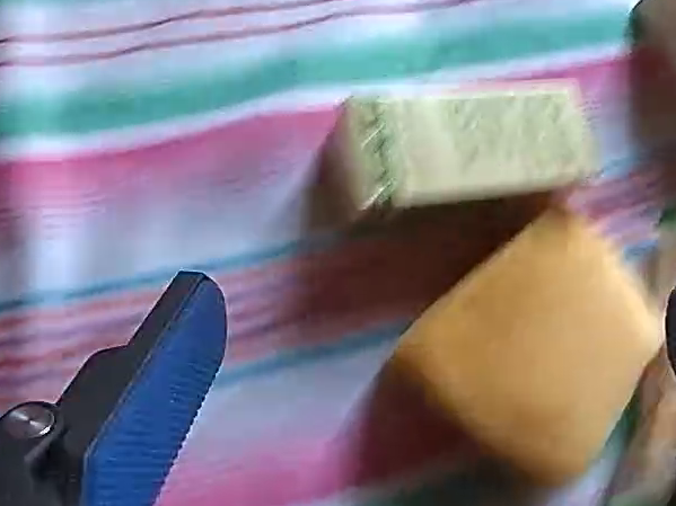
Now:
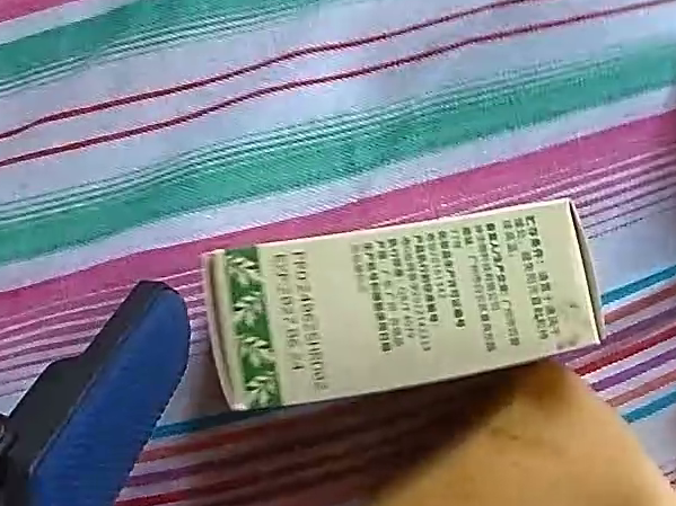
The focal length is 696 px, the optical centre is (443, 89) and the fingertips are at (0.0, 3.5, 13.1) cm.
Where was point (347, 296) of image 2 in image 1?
[436, 133]
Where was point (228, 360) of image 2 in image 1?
[358, 171]
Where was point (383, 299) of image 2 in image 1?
[459, 137]
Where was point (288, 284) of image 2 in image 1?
[399, 121]
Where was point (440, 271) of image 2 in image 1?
[494, 123]
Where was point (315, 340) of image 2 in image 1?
[416, 159]
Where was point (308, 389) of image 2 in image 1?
[413, 191]
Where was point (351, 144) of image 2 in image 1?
[412, 54]
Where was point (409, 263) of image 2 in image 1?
[474, 116]
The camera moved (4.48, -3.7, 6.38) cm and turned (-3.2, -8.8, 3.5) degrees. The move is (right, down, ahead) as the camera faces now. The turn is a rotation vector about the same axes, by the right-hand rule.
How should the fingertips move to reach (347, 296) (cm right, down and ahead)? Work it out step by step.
In image 1: (436, 133)
Lens distortion: small
Without the rotation = (436, 133) rotated by (3.2, 8.8, -3.5) degrees = (545, 91)
Disparity in y = 91 - 296 = -205 px
Pixels from centre = 91 - 89 = 2 px
Depth = (focal length × move down - pixels from centre × move ahead) / disparity = (696 × (-3.7) - 2 × 6.38) / (-205) = (-2575.2 - 12.76) / (-205) = -2587.96 / (-205) = 12.6 cm
Right of the camera ≈ -1.8 cm
Down from the camera ≈ 3.9 cm
Offset = (right, down, depth) - fingertips = (-1.8, 3.9, 12.6) - (0.0, 3.5, 13.1) = (-1.8, 0.4, -0.5) cm
Between the fingers? yes
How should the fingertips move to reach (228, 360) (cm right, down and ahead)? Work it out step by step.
In image 1: (358, 171)
Lens distortion: noticeable, but triangulation still works here
Without the rotation = (358, 171) rotated by (3.2, 8.8, -3.5) degrees = (469, 133)
Disparity in x = 469 - 228 = 241 px
Pixels from centre = 469 - 443 = 26 px
Depth = (focal length × move right - pixels from centre × move ahead) / disparity = (696 × 4.48 - 26 × 6.38) / 241 = (3118.08 - 165.88) / 241 = 2952.2 / 241 = 12.2 cm
Right of the camera ≈ -4.1 cm
Down from the camera ≈ 5.2 cm
Offset = (right, down, depth) - fingertips = (-4.1, 5.2, 12.2) - (0.0, 3.5, 13.1) = (-4.1, 1.7, -0.9) cm
Between the fingers? maybe
